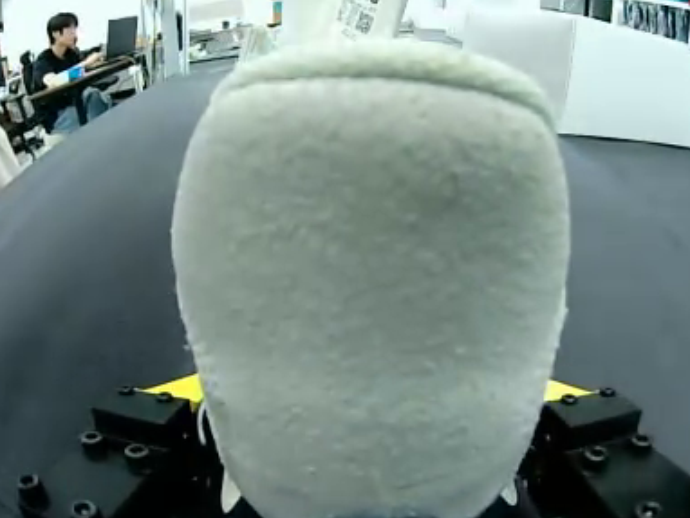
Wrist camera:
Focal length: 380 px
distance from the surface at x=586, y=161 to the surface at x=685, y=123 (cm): 25.6
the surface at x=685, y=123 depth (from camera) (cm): 34.3
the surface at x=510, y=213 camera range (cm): 4.6
